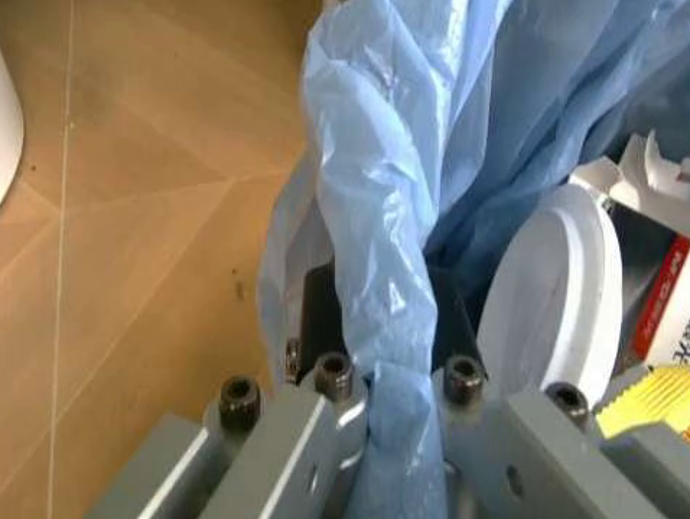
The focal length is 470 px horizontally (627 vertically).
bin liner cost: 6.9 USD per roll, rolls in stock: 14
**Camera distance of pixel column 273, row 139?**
62.5 centimetres

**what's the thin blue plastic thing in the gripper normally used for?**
It's a plastic bag, normally used for holding trash or carrying things.

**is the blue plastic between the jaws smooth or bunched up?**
bunched up

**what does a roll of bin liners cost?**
6.9 USD

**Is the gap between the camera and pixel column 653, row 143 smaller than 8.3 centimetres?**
no

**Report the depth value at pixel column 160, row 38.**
68.4 centimetres

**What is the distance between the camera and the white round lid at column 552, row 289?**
15.6 centimetres

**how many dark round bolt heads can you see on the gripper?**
four

